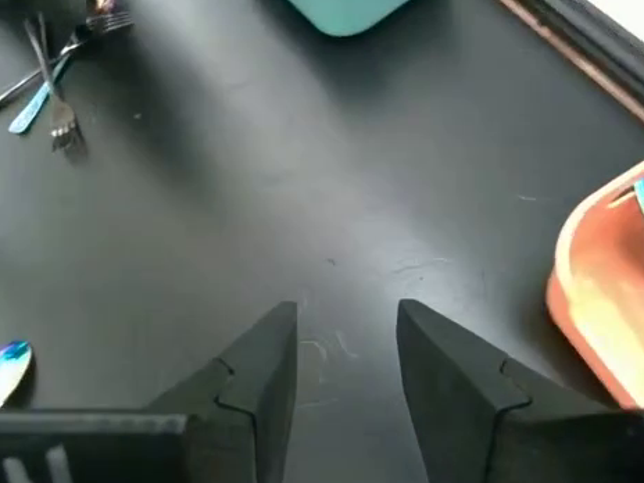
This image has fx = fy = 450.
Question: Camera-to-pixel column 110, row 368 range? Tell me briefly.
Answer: The z-distance from the camera to pixel column 110, row 368 is 30.2 cm.

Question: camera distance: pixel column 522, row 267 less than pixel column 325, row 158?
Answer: yep

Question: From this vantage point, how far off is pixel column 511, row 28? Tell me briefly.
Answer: The camera sees pixel column 511, row 28 at a depth of 33.0 cm.

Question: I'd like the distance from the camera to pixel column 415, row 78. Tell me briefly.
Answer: The distance between the lens and pixel column 415, row 78 is 33.1 cm.

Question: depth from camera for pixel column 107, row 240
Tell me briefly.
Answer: From where the picture was taken, pixel column 107, row 240 is about 33.7 cm away.

